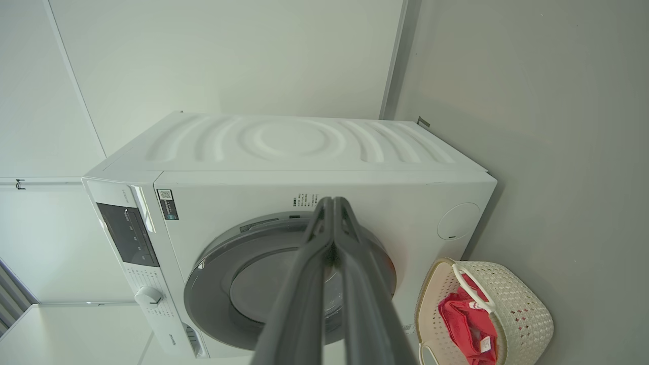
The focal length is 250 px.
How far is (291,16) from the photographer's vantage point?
2.398 ft

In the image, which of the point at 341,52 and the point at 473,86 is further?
the point at 341,52

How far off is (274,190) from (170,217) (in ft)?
0.563

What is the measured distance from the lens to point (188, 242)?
432mm

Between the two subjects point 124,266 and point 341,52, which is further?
point 341,52

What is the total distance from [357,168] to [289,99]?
0.510m

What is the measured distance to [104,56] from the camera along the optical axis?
70.1 cm

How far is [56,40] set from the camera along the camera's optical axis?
0.657 meters

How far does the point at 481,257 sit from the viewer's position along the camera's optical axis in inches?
21.46

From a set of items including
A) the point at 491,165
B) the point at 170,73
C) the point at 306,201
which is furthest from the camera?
the point at 170,73

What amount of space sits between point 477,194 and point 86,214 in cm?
127.6

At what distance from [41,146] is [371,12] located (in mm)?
1149

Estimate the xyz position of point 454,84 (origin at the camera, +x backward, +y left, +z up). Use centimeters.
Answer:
(-66.4, -35.9, 25.5)

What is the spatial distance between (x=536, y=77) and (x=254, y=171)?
1.736 ft

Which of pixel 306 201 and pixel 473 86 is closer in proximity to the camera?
pixel 306 201

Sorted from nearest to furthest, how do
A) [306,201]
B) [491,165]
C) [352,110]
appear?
[306,201] → [491,165] → [352,110]

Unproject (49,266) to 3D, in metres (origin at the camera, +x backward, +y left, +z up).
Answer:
(-1.010, 1.144, -0.368)

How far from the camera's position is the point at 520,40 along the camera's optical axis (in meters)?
0.471

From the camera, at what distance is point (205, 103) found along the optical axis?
0.821m

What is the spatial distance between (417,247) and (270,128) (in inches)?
16.37

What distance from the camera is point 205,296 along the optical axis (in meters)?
0.466

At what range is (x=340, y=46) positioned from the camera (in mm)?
799

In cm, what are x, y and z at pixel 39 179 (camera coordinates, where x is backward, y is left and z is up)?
(-83.5, 97.6, 0.0)
